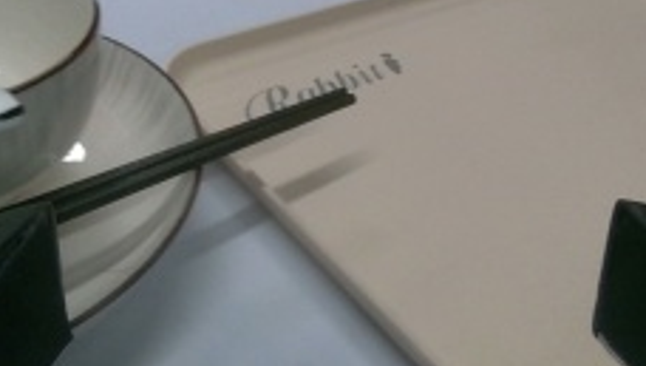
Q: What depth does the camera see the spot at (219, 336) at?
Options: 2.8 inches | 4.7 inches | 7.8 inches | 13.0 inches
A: 7.8 inches
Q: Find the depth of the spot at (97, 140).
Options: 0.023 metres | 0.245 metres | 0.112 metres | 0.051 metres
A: 0.245 metres
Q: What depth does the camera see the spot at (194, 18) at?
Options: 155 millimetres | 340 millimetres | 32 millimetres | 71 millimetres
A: 340 millimetres
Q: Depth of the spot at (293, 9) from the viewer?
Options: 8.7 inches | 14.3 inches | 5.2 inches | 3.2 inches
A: 14.3 inches
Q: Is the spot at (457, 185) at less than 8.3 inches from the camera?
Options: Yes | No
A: No
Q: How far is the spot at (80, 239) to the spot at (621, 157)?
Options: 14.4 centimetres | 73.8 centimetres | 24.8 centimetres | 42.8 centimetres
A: 24.8 centimetres
